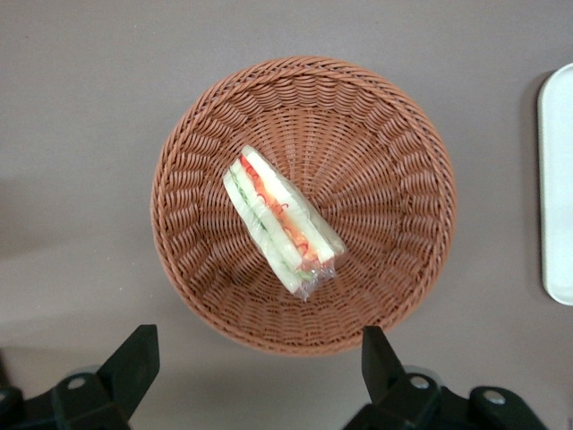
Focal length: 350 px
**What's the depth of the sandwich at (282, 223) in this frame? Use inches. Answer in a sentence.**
Measured from the camera, the sandwich at (282, 223) is 11.3 in away.

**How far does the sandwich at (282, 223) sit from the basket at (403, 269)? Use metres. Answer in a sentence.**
The segment joining the basket at (403, 269) and the sandwich at (282, 223) has a length of 0.156 m.

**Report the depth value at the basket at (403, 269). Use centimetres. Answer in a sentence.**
Relative to the camera, the basket at (403, 269) sits at a depth of 36.6 cm.

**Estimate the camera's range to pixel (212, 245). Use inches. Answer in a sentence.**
Looking through the camera, pixel (212, 245) is about 15.1 in away.

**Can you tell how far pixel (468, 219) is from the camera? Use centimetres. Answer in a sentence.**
Pixel (468, 219) has a depth from the camera of 38.8 cm.

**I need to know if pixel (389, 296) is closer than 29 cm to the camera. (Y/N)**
N

